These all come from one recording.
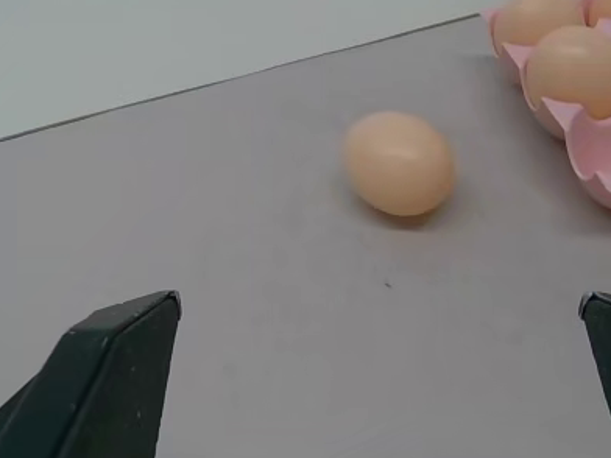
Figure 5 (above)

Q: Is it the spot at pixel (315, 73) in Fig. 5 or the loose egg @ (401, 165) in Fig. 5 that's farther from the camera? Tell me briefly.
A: The spot at pixel (315, 73) in Fig. 5 is the farther one.
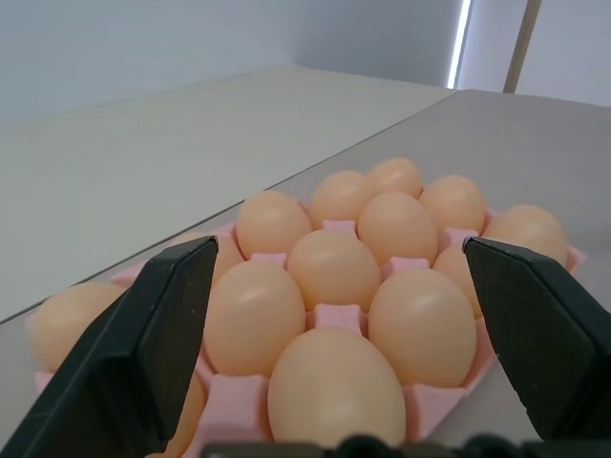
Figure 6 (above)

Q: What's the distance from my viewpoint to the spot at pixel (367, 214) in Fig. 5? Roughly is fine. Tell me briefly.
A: 253 mm from the camera.
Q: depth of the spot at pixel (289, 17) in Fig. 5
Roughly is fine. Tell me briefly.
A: The spot at pixel (289, 17) in Fig. 5 sits about 384 mm away.
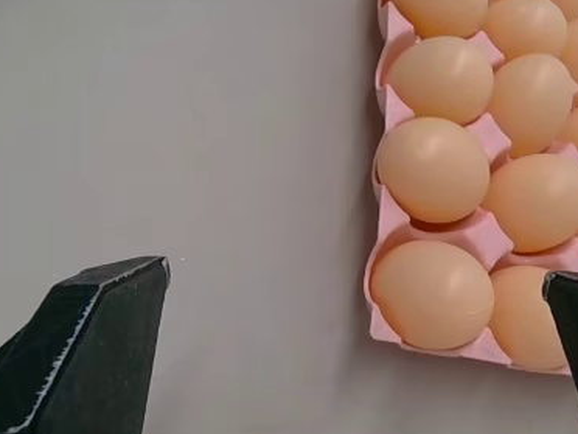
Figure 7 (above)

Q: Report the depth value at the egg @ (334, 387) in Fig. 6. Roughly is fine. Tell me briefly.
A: That's 101 mm.
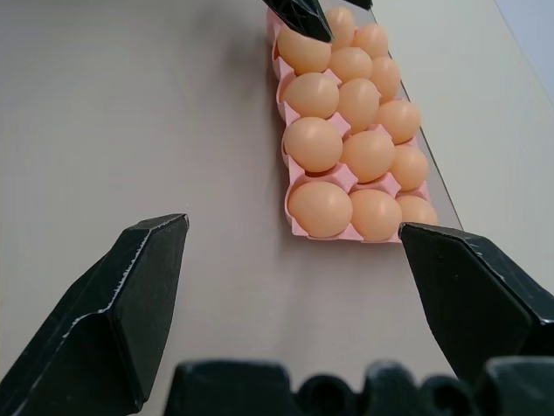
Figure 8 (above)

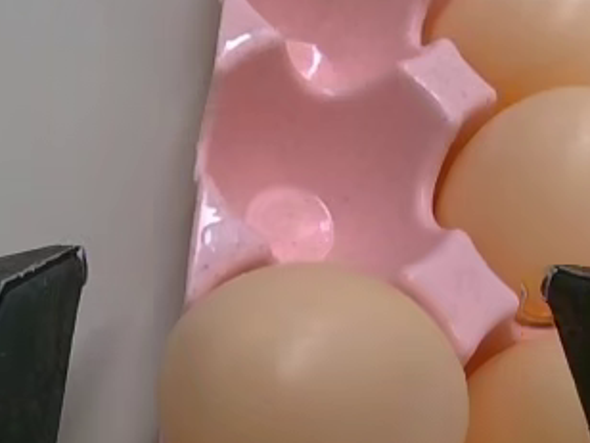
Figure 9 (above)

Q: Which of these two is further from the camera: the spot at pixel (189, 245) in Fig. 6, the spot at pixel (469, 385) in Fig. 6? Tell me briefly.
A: It's the spot at pixel (469, 385) in Fig. 6.
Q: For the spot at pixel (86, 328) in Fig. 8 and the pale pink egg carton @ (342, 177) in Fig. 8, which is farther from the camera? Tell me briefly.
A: Looks like the pale pink egg carton @ (342, 177) in Fig. 8.
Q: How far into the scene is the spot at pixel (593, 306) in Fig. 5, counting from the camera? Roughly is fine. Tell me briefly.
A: The camera is 99 mm from the spot at pixel (593, 306) in Fig. 5.
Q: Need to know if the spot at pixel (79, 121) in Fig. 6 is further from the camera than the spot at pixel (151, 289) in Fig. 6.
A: Yes.
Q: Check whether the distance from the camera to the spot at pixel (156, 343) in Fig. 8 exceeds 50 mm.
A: Yes.
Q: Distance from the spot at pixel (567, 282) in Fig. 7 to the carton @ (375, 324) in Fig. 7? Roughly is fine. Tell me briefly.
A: It comes to 114 mm.
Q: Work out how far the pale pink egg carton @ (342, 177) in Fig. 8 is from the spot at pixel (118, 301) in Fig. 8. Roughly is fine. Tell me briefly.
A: 213 mm
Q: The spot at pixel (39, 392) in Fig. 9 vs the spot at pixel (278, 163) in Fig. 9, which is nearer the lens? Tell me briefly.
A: That's the spot at pixel (39, 392) in Fig. 9.
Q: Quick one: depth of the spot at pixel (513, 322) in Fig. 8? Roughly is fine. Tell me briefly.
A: I'd estimate 61 mm.
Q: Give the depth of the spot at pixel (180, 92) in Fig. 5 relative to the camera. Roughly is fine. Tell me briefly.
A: The spot at pixel (180, 92) in Fig. 5 sits about 338 mm away.
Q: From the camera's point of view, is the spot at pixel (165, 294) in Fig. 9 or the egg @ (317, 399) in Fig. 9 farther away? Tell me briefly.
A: Looks like the spot at pixel (165, 294) in Fig. 9.
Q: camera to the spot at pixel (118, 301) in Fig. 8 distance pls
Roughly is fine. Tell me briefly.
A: That's 58 mm.
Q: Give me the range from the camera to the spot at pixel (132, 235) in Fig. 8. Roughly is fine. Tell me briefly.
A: Roughly 72 mm.
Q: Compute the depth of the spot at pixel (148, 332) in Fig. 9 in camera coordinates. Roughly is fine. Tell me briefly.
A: The depth is 140 mm.
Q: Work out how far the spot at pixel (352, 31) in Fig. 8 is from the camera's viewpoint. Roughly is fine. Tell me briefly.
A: 329 mm from the camera.
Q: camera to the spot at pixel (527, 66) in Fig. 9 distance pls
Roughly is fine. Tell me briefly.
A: The camera is 154 mm from the spot at pixel (527, 66) in Fig. 9.
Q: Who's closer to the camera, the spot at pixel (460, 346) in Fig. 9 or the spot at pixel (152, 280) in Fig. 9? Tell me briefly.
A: The spot at pixel (460, 346) in Fig. 9 is nearer.
